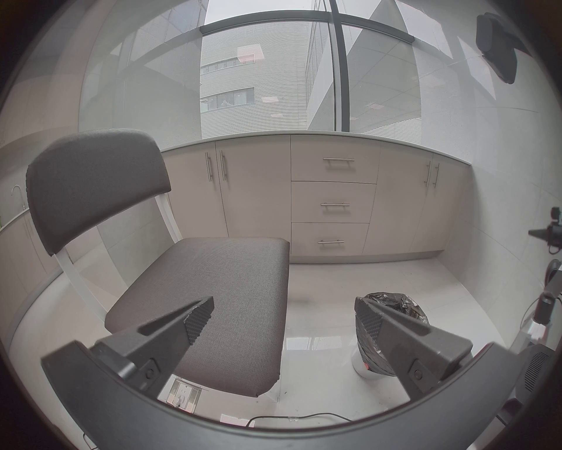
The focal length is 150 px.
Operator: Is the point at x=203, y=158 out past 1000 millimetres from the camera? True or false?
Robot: False
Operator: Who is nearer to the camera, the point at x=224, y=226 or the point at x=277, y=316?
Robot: The point at x=277, y=316, it seems.
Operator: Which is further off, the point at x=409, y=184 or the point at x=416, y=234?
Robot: Probably the point at x=416, y=234.
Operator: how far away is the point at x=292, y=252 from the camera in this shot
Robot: The camera is 902 millimetres from the point at x=292, y=252.
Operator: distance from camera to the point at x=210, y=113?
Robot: Estimated at 1020 millimetres.
